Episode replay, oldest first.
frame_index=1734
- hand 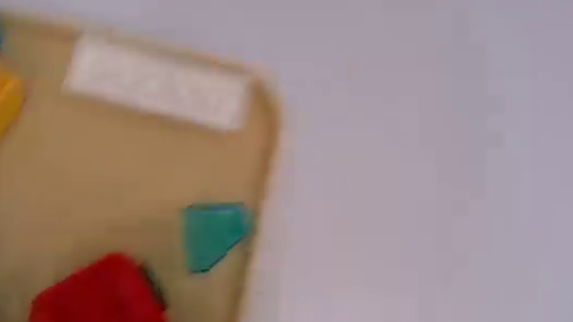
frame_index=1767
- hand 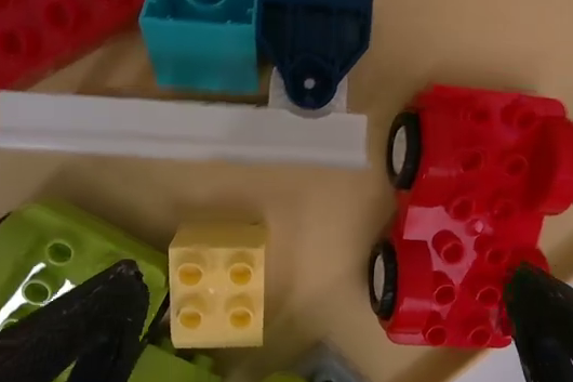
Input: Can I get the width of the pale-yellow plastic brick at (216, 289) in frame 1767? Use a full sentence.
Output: Edge to edge, the pale-yellow plastic brick at (216, 289) in frame 1767 spans 3.2cm.
